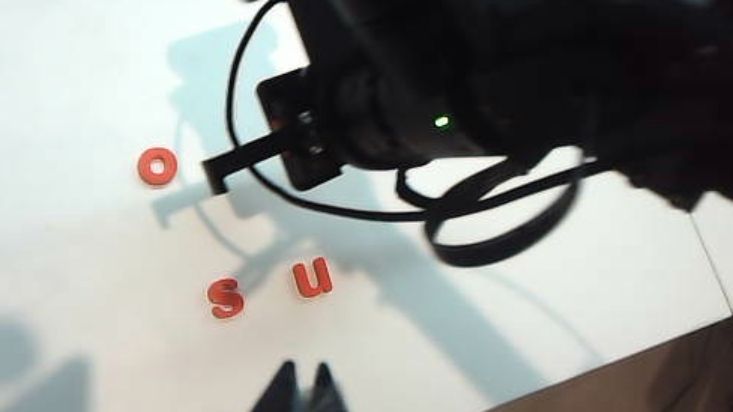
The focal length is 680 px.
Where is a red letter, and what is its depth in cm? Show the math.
Pixel: (223, 292)
Edges: (219, 279), (230, 316)
Size in pixels = √((230 - 219)² + (316 - 279)²) = 39 px
Physical size ≈ 2.3 cm
Depth = focal length · physical size / size in pixels = 680 · 2.3 / 39 = 40.1 cm
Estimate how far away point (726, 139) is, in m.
0.171
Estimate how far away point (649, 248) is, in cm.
57.2
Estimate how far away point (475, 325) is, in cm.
48.5
